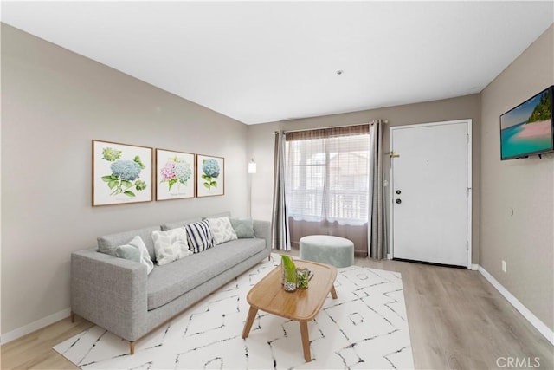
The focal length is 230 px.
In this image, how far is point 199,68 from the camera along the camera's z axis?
246cm

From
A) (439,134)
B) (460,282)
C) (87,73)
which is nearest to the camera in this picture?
(87,73)

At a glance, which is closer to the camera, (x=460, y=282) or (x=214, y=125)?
(x=460, y=282)

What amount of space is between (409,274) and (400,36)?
283 cm

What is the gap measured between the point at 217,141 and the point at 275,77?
1733 mm

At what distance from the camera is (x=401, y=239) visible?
3625 mm

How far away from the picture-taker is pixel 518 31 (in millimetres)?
1866

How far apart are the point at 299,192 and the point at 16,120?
3597 mm

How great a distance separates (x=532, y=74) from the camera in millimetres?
2035

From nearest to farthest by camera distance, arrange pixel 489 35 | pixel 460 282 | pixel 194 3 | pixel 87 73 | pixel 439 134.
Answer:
pixel 194 3 → pixel 489 35 → pixel 87 73 → pixel 460 282 → pixel 439 134

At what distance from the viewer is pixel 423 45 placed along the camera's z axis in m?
2.04

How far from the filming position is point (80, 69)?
7.27ft

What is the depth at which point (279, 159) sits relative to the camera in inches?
172

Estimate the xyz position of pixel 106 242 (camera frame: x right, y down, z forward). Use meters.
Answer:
(-1.54, 0.51, 2.06)

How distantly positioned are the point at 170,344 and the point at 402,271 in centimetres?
294

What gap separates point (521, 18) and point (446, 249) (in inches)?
111

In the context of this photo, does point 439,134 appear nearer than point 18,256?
No

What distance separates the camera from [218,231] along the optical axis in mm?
3217

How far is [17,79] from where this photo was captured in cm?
185

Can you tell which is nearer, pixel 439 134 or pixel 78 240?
pixel 78 240

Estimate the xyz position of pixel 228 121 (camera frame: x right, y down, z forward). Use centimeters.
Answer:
(-89, -117, 425)

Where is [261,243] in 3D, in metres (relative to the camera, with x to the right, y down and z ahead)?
(-0.22, 0.86, 3.35)

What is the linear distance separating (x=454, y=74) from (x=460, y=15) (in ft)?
3.68
